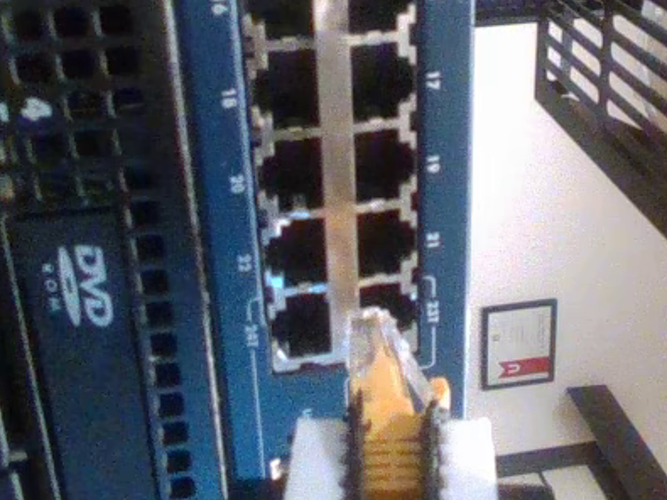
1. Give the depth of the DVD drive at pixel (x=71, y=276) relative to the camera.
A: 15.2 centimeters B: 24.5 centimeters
A
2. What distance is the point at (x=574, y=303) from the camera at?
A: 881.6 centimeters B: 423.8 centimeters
B
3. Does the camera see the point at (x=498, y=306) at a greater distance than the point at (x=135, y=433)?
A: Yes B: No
A
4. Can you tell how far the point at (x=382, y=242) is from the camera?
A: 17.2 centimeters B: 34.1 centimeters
A
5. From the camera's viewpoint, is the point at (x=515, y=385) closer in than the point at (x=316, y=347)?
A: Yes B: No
B
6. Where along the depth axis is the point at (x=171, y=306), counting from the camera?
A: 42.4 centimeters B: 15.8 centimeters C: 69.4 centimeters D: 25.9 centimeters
B
